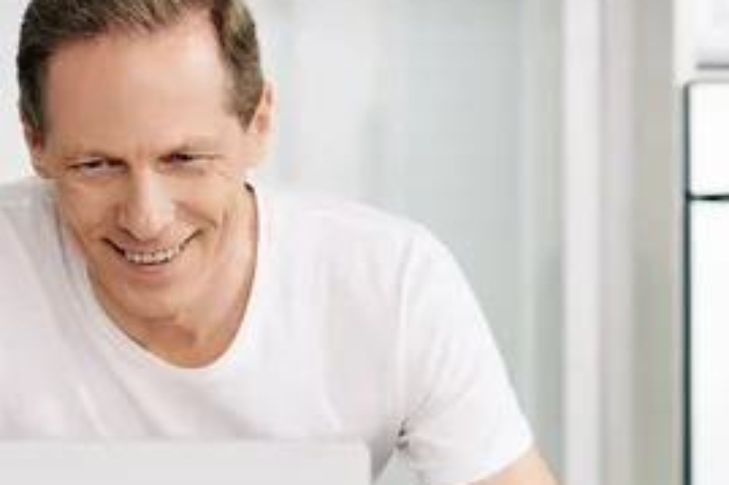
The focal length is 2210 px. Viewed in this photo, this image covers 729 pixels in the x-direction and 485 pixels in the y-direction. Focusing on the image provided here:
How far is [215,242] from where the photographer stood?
187cm

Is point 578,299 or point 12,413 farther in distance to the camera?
point 578,299

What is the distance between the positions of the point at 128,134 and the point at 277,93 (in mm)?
1436

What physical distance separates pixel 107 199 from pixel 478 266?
1.46 meters

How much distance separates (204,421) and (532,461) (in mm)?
301

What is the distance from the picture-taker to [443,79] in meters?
3.20

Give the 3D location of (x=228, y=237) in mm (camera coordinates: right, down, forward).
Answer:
(-121, -5, 1970)

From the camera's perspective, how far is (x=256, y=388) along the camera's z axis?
6.60ft

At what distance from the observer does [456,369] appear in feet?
6.56

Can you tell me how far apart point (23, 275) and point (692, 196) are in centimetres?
103

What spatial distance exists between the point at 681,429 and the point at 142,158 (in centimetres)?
117

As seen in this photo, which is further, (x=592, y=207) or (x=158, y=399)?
(x=592, y=207)

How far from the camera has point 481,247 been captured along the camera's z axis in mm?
3188

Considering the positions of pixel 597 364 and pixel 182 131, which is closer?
pixel 182 131

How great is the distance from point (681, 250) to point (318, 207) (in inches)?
31.0

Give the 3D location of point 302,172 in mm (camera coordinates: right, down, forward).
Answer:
(-89, -101, 3162)

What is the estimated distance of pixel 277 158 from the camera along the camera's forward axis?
3.16m

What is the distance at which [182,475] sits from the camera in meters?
1.20

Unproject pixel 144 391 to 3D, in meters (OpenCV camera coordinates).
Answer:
(-0.20, 0.14, 2.00)

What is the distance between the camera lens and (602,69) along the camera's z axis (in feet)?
10.5

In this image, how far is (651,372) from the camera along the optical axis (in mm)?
2896
